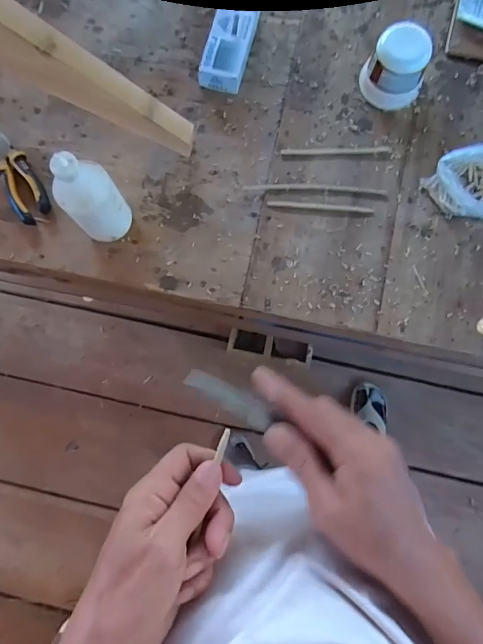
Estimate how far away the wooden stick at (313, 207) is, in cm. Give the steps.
Edge pixels: (266, 203), (373, 210)
Real span ≈ 16.2 cm
Span in pixels = √((373 − 266)² + (210 − 203)²) = 107 px
Focal length ≈ 420 px
Depth = focal length × real span ÷ span in pixels = 420 × 16.2 ÷ 107 = 63.6 cm
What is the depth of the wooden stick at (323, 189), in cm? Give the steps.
Edge pixels: (244, 186), (387, 193)
Real span ≈ 21.4 cm
Span in pixels = √((387 − 244)² + (193 − 186)²) = 143 px
Depth = focal length × real span ÷ span in pixels = 420 × 21.4 ÷ 143 = 62.9 cm
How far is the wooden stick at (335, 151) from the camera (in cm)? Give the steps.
Edge pixels: (280, 153), (391, 150)
Real span ≈ 17.1 cm
Span in pixels = √((391 − 280)² + (153 − 150)²) = 111 px
Depth = focal length × real span ÷ span in pixels = 420 × 17.1 ÷ 111 = 64.7 cm
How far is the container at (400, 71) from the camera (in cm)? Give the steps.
Edge pixels: (421, 26), (374, 107)
Real span ≈ 13.7 cm
Span in pixels = √((421 − 374)² + (107 − 26)²) = 94 px
Depth = focal length × real span ÷ span in pixels = 420 × 13.7 ÷ 94 = 61.2 cm
